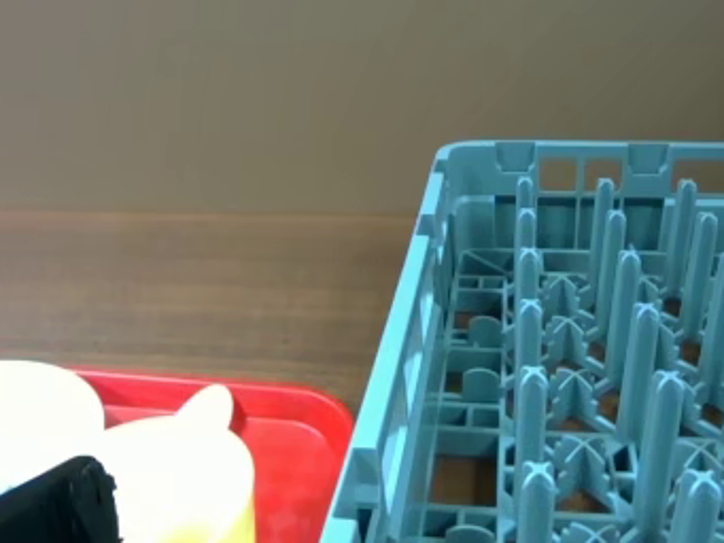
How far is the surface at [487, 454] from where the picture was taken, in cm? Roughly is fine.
35 centimetres
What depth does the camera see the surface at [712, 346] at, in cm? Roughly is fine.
35 centimetres
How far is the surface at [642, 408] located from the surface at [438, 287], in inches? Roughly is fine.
5 inches
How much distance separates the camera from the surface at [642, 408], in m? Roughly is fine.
0.32 metres
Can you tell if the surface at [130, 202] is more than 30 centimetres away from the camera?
yes
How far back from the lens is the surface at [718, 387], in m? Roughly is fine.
0.36 metres
